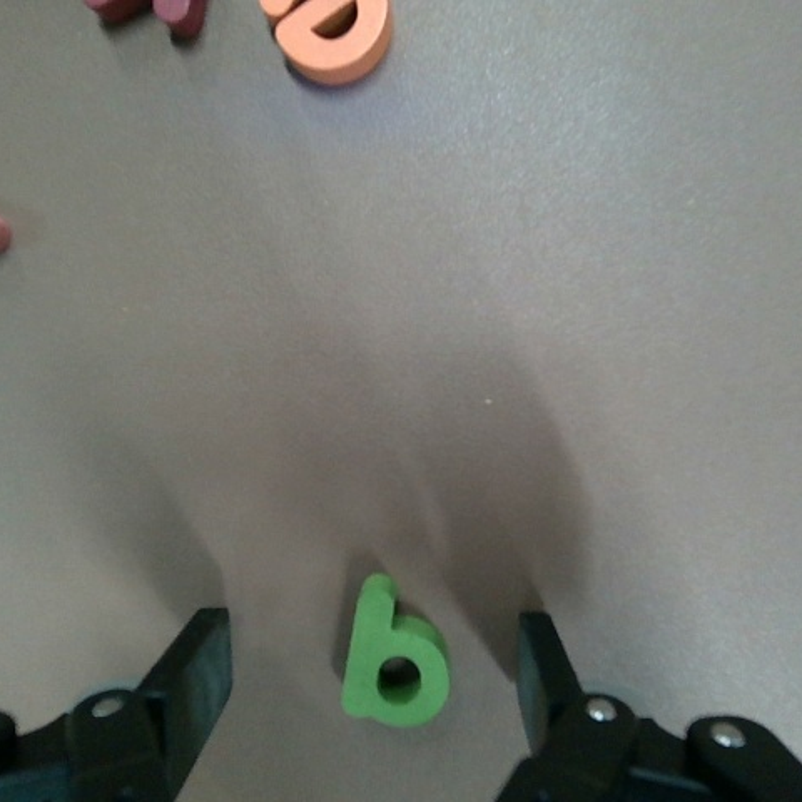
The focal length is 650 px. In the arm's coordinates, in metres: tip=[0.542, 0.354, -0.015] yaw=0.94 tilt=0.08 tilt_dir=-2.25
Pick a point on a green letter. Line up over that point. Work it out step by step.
Green letter: at (391, 654)
Spot straight below the gripper: (379, 638)
Gap right in the image ≈ 0.005 m
Gap up in the image ≈ 0.005 m (as if seen from straight overhead; perspective puts the point's pixel below the landing spot)
Image right, in the arm's axes = (cos(yaw), sin(yaw)) = (cos(0.94), sin(0.94)) = (0.590, 0.808)
Image up, in the arm's axes = (-sin(yaw), cos(yaw)) = (-0.808, 0.590)
Move = gap right * image right + gap up * image up = 0.005 * (0.590, 0.808) + 0.005 * (-0.808, 0.590) = (-0.001, 0.007) m
New position = tip + move = (0.542, 0.354) + (-0.001, 0.007) = (0.541, 0.361) m
Length of the move = sqrt((-0.001)^2 + 0.007^2) = 0.007 m
Already lined up (within 0.02 m)? 0.007 < 0.02, so yes
